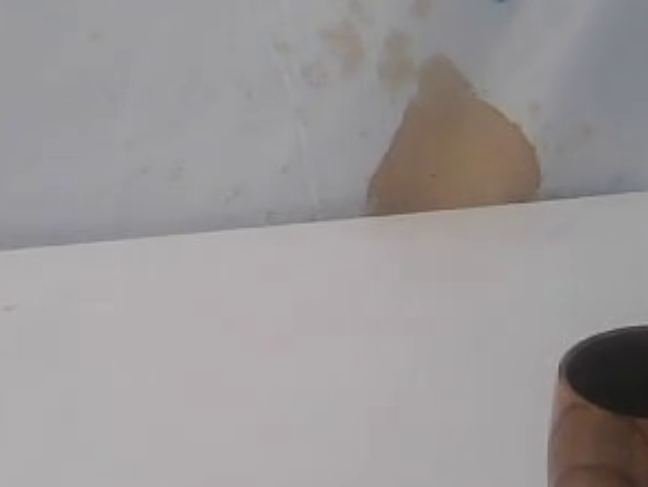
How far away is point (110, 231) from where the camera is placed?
2.432 ft

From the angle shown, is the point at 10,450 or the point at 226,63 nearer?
the point at 10,450

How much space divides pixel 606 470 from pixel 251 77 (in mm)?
384

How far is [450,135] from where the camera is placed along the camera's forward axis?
689 mm

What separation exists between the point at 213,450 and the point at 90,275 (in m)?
0.22

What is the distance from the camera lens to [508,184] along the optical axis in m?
0.70

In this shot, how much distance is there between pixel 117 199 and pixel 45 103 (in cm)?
8.0

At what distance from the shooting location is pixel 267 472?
18.64 inches

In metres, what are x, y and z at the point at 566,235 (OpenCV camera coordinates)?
(0.141, -0.004, 0.655)

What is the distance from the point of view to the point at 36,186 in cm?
72.3

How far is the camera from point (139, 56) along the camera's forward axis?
0.67m

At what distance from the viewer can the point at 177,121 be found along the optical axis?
27.46 inches

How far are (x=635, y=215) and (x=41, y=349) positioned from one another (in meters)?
0.36

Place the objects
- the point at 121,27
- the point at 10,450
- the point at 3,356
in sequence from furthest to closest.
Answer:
the point at 121,27, the point at 3,356, the point at 10,450

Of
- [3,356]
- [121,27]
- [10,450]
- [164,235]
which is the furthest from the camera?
[164,235]

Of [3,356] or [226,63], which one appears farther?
[226,63]

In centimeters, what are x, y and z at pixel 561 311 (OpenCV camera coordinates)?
(12.2, 3.5, 57.3)

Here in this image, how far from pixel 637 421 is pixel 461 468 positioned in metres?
0.12

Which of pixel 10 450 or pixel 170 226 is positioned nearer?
pixel 10 450

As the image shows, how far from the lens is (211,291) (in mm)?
643

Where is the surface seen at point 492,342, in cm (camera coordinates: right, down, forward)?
(8.4, 5.0, 55.4)

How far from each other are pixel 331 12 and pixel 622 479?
37.1 centimetres

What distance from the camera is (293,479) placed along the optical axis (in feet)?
1.53
